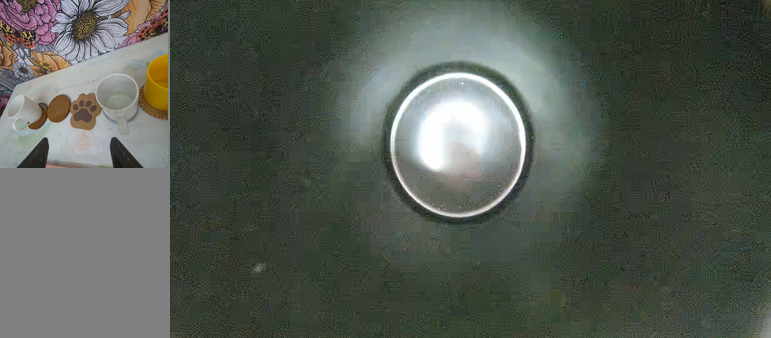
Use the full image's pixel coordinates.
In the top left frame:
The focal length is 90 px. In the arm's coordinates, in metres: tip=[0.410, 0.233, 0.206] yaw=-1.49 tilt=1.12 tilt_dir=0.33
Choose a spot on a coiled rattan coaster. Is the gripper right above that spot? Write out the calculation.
Coiled rattan coaster: pixel (151, 108)
Going straight down, the gripper lands at: (112, 151)
Error right in the image: about 0.116 m
Error up in the image: about 0.085 m
Image right, in the arm's axes = (cos(yaw), sin(yaw)) = (cos(-1.49), sin(-1.49)) = (0.081, -0.997)
Image up, in the arm's axes = (-sin(yaw), cos(yaw)) = (0.997, 0.081)
Move = error right * image right + error up * image up = 0.116 * (0.081, -0.997) + 0.085 * (0.997, 0.081) = (0.094, -0.109) m
Goal = tip + move = (0.410, 0.233) + (0.094, -0.109) = (0.504, 0.124) m
Length of the move = sqrt(0.094^2 + (-0.109)^2) = 0.144 m
Lined up (within 0.02 m)? 0.144 >= 0.02, so no
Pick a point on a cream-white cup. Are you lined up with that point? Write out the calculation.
Cream-white cup: pixel (24, 107)
Going straight down, the gripper lands at: (112, 151)
Error right in the image: about -0.248 m
Error up in the image: about 0.121 m
Image right, in the arm's axes = (cos(yaw), sin(yaw)) = (cos(-1.49), sin(-1.49)) = (0.081, -0.997)
Image up, in the arm's axes = (-sin(yaw), cos(yaw)) = (0.997, 0.081)
Move = error right * image right + error up * image up = -0.248 * (0.081, -0.997) + 0.121 * (0.997, 0.081) = (0.101, 0.257) m
Goal = tip + move = (0.410, 0.233) + (0.101, 0.257) = (0.511, 0.490) m
Length of the move = sqrt(0.101^2 + 0.257^2) = 0.276 m
Lined up (within 0.02 m)? 0.276 >= 0.02, so no
